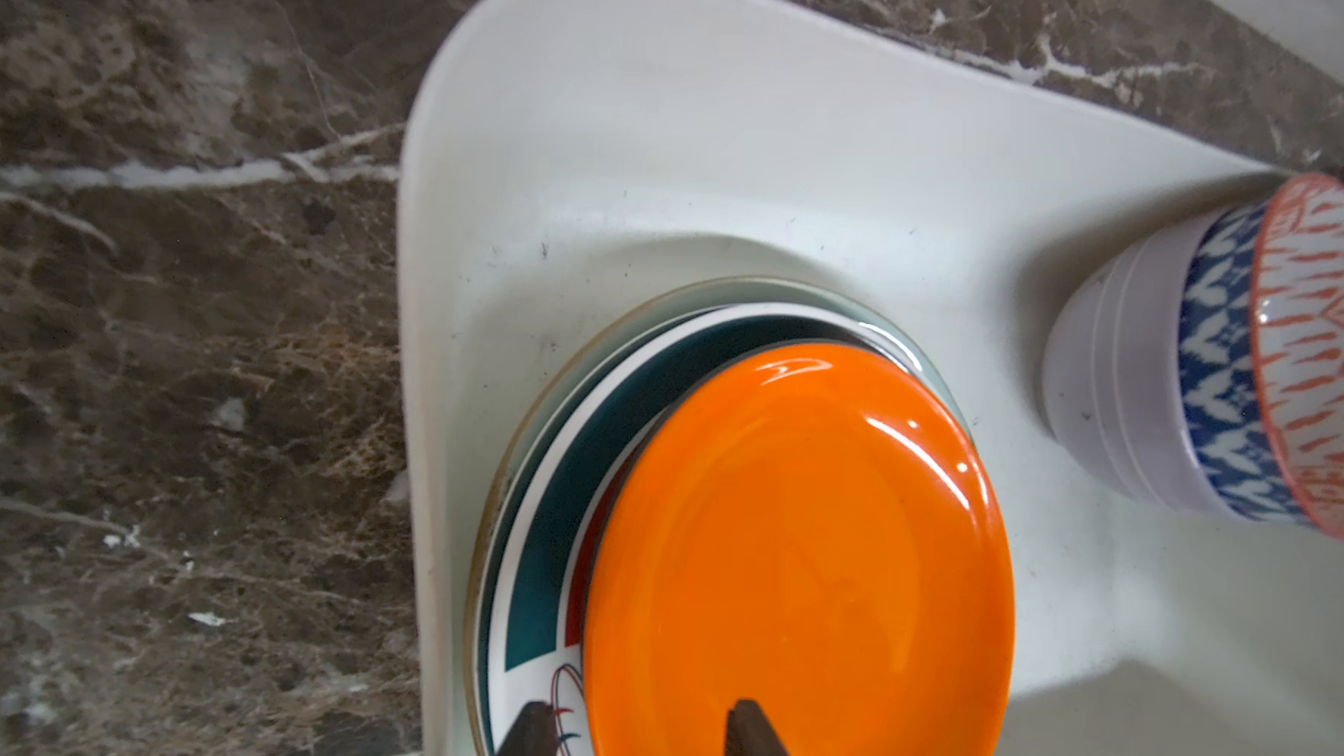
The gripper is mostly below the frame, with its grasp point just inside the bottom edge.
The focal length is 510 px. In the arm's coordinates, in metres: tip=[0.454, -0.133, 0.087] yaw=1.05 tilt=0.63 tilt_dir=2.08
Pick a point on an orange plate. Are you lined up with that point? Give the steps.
Orange plate: at (807, 602)
Going straight down, the gripper lands at: (594, 681)
Offset right in the picture ≈ 0.073 m
Offset up in the picture ≈ 0.008 m
Picture right, in the arm's axes = (cos(yaw), sin(yaw)) = (cos(1.05), sin(1.05)) = (0.498, 0.867)
Picture up, in the arm's axes = (-sin(yaw), cos(yaw)) = (-0.867, 0.498)
Move = offset right * picture right + offset up * picture up = 0.073 * (0.498, 0.867) + 0.008 * (-0.867, 0.498) = (0.029, 0.067) m
New position = tip + move = (0.454, -0.133) + (0.029, 0.067) = (0.483, -0.066) m
Length of the move = sqrt(0.029^2 + 0.067^2) = 0.073 m
Lined up (within 0.02 m)? 0.073 >= 0.02, so no
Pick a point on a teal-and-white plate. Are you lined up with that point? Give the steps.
Teal-and-white plate: at (549, 552)
Going straight down, the gripper lands at: (594, 681)
Offset right in the picture ≈ -0.008 m
Offset up in the picture ≈ 0.026 m
Picture right, in the arm's axes = (cos(yaw), sin(yaw)) = (cos(1.05), sin(1.05)) = (0.498, 0.867)
Picture up, in the arm's axes = (-sin(yaw), cos(yaw)) = (-0.867, 0.498)
Move = offset right * picture right + offset up * picture up = -0.008 * (0.498, 0.867) + 0.026 * (-0.867, 0.498) = (-0.027, 0.006) m
New position = tip + move = (0.454, -0.133) + (-0.027, 0.006) = (0.427, -0.127) m
Length of the move = sqrt((-0.027)^2 + 0.006^2) = 0.028 m
Lined up (within 0.02 m)? 0.028 >= 0.02, so no
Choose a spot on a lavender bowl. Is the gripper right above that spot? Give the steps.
Lavender bowl: at (1106, 382)
Going straight down, the gripper lands at: (594, 681)
Offset right in the picture ≈ 0.200 m
Offset up in the picture ≈ 0.078 m
Picture right, in the arm's axes = (cos(yaw), sin(yaw)) = (cos(1.05), sin(1.05)) = (0.498, 0.867)
Picture up, in the arm's axes = (-sin(yaw), cos(yaw)) = (-0.867, 0.498)
Move = offset right * picture right + offset up * picture up = 0.200 * (0.498, 0.867) + 0.078 * (-0.867, 0.498) = (0.032, 0.212) m
New position = tip + move = (0.454, -0.133) + (0.032, 0.212) = (0.486, 0.079) m
Length of the move = sqrt(0.032^2 + 0.212^2) = 0.214 m
Lined up (within 0.02 m)? 0.214 >= 0.02, so no
